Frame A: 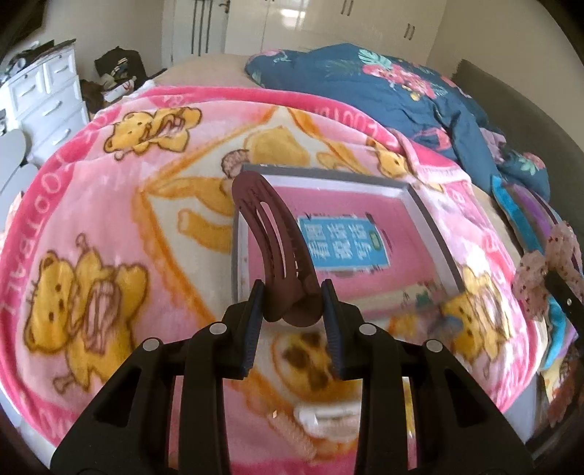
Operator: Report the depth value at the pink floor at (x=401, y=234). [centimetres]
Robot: 33.4
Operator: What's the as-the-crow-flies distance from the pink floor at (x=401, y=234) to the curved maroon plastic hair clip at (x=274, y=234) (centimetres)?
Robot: 27.5
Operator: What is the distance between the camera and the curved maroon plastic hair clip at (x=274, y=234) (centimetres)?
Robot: 13.2
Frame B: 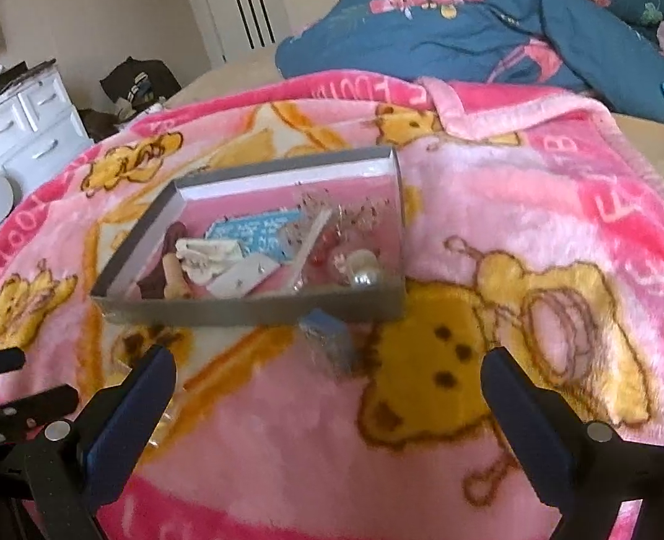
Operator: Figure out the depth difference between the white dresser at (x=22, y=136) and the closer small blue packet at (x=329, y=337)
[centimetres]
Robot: 85.6
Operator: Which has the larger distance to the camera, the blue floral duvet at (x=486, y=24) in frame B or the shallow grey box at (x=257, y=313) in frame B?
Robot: blue floral duvet
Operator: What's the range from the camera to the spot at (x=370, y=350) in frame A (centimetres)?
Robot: 6.6
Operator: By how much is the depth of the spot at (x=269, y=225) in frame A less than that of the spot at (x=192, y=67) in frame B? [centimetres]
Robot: 269.5
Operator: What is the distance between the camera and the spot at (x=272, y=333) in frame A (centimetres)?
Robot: 21.1
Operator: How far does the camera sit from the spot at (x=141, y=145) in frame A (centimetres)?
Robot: 33.0
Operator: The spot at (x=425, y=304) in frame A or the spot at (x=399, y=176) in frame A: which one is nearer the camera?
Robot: spot at (x=425, y=304) in frame A
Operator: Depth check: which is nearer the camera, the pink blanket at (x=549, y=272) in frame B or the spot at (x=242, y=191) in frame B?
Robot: pink blanket at (x=549, y=272) in frame B
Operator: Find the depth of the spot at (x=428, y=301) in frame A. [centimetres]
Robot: 26.6
